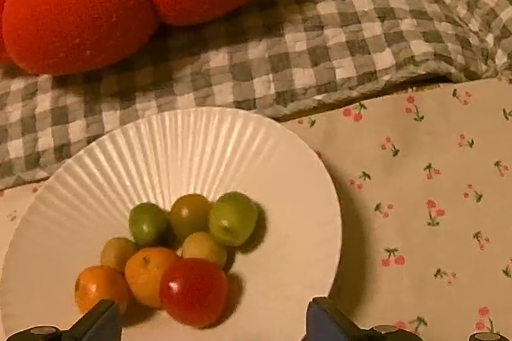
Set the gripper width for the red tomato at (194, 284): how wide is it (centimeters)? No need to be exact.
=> Approximately 4 centimeters
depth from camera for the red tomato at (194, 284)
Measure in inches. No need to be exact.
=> Approximately 9 inches
